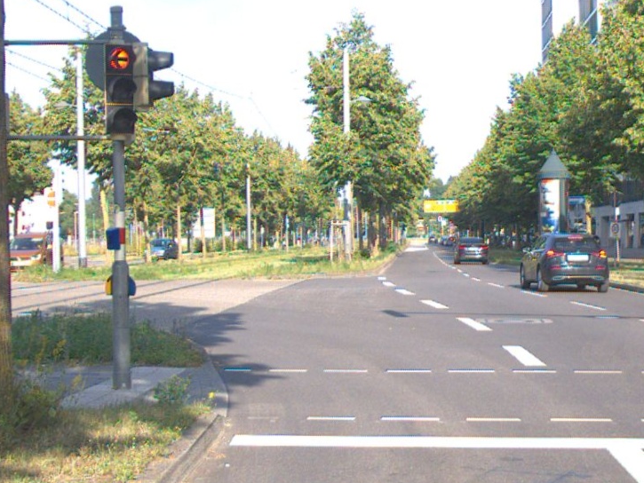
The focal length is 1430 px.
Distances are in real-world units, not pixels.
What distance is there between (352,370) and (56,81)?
5294cm

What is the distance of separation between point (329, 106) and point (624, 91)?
2310 centimetres

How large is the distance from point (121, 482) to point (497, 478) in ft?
7.75

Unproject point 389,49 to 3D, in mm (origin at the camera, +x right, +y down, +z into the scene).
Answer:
(3126, -8491, 66454)

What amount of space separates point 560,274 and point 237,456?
26.1 m

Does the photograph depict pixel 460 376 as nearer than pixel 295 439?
No

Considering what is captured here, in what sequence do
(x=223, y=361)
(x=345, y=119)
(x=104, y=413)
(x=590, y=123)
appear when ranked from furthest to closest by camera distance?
(x=345, y=119) → (x=590, y=123) → (x=223, y=361) → (x=104, y=413)

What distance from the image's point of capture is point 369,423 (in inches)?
455

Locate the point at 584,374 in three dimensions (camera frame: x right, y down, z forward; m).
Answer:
(2.84, 1.37, 15.35)

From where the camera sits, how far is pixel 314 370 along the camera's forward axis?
15.9 m

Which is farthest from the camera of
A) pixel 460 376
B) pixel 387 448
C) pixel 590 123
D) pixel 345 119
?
pixel 345 119

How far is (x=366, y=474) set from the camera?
356 inches

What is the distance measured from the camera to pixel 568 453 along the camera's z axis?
32.4ft

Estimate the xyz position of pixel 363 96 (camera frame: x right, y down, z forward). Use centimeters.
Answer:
(186, -618, 6413)

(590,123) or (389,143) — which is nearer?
(590,123)

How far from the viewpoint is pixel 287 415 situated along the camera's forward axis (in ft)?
39.9

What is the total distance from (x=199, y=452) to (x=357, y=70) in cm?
5547

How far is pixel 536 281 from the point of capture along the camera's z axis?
122ft

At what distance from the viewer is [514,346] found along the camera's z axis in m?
18.7

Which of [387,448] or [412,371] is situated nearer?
[387,448]

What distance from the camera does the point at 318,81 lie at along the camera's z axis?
65432 mm

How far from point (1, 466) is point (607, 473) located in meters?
3.72

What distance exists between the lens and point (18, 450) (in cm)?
936
